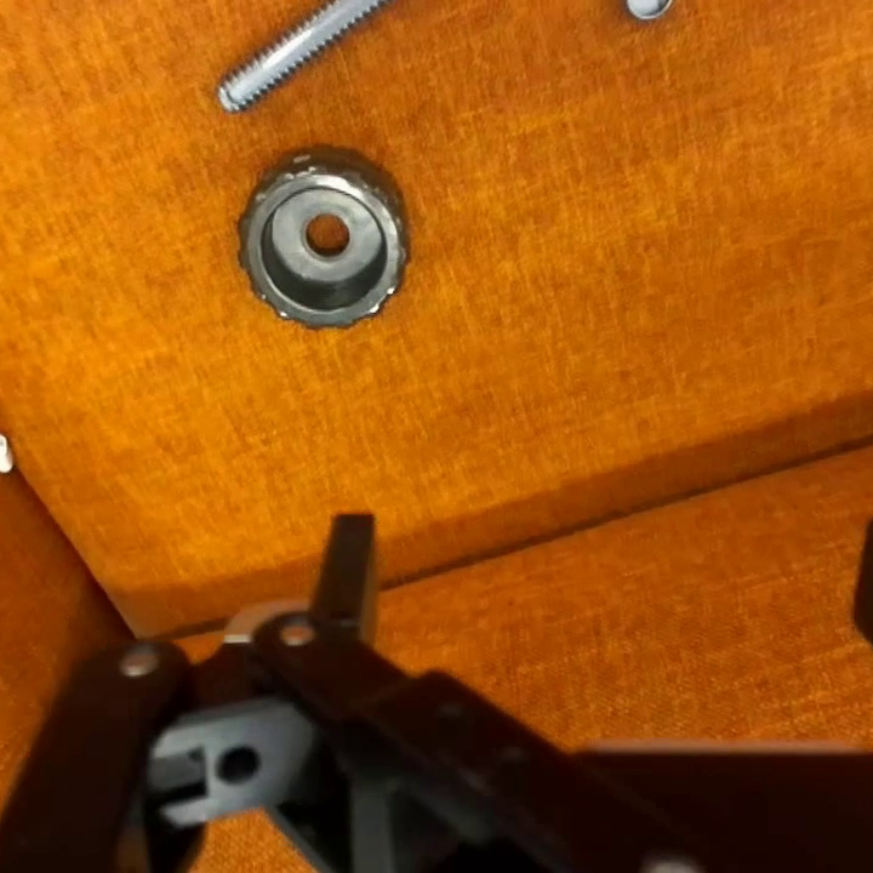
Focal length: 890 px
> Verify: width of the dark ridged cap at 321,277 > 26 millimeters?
Yep
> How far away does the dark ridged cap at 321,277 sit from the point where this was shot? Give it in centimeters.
33.3 centimeters
